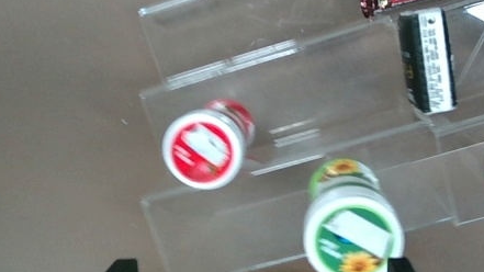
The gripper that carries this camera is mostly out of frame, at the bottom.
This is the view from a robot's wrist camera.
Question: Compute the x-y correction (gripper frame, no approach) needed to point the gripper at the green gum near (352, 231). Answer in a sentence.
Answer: To line the gripper up with the green gum near (352, 231) in its own frame, it should move 1.7in right and 0.8in down.

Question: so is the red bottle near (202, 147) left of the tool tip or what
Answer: Yes

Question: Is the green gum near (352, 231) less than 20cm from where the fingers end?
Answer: Yes

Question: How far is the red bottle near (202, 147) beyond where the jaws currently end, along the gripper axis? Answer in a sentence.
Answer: The forward offset of the red bottle near (202, 147) from the gripper's fingertips along the gripper's axis is 5.6in.

